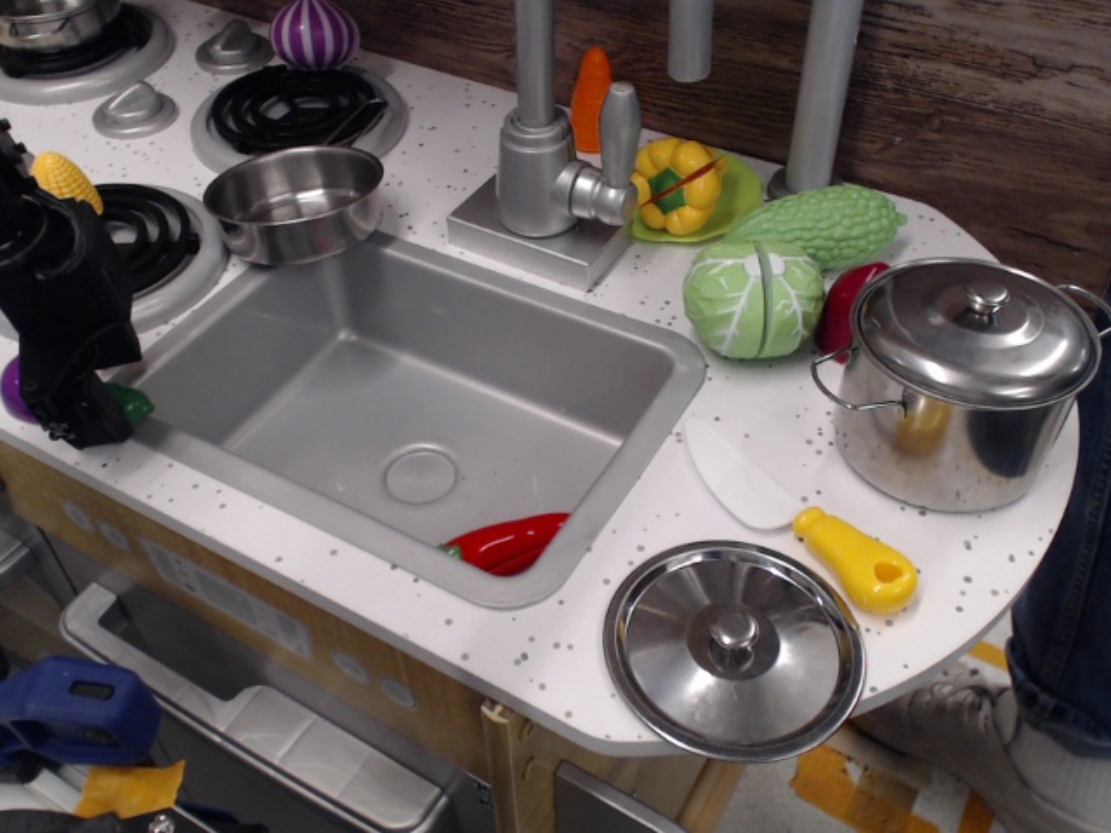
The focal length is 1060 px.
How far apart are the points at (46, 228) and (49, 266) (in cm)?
1.5
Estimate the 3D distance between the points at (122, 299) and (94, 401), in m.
0.046
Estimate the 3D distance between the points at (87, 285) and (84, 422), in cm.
7.2
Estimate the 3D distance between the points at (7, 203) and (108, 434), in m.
0.119
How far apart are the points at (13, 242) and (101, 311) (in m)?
0.044
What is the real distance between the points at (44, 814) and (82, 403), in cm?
22.4
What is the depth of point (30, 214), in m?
0.423
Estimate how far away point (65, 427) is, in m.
0.441
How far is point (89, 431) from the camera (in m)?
0.476
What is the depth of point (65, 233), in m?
0.417
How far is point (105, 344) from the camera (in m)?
0.509
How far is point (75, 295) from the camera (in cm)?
43.3
